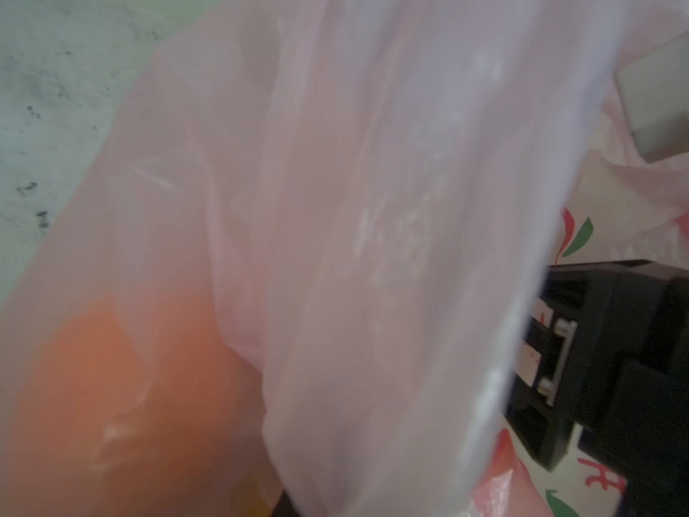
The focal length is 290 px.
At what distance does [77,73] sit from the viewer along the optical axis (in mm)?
109

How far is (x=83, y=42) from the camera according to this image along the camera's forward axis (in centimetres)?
11.2

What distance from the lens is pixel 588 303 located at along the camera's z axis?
0.316 ft

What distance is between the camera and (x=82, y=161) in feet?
0.346

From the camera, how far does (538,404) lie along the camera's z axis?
0.112 m

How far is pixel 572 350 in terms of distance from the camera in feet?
0.326

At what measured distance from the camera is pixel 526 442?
115 millimetres

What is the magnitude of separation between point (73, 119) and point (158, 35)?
0.051 m

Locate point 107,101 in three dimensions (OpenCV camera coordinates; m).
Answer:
(-0.093, -0.058, 0.112)

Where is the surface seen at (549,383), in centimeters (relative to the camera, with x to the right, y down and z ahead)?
(7.7, 4.3, 11.0)

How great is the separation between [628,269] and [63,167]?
0.627 ft

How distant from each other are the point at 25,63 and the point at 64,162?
0.120 ft

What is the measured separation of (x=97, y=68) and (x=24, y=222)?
62 mm

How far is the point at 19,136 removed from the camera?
0.323 ft

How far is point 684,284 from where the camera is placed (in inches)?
3.06

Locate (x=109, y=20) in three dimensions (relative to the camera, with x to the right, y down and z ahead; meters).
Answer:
(-0.097, -0.092, 0.117)
